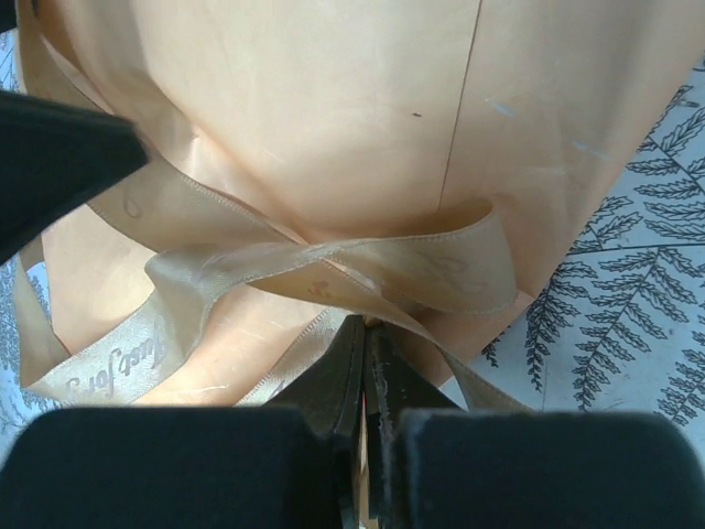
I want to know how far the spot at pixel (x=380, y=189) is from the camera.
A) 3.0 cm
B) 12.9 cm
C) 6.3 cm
B

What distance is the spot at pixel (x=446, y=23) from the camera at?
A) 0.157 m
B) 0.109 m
B

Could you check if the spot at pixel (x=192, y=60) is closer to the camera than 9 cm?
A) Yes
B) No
B

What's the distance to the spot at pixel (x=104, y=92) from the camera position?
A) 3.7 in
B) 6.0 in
B

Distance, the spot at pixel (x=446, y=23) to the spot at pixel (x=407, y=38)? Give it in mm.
10 mm

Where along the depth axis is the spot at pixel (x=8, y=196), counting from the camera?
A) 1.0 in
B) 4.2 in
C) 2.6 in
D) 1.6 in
B

